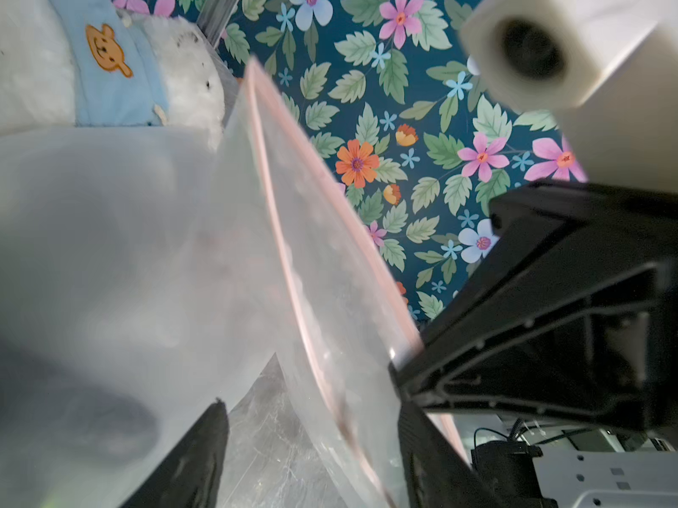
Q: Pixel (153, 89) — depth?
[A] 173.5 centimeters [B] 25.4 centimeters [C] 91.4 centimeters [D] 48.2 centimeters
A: [B]
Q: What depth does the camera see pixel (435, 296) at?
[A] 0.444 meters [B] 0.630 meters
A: [B]
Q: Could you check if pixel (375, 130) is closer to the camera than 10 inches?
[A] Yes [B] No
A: [B]
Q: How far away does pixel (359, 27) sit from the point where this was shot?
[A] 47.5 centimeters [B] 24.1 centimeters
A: [A]
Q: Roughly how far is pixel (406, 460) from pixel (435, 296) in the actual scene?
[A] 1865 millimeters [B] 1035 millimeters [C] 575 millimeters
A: [C]
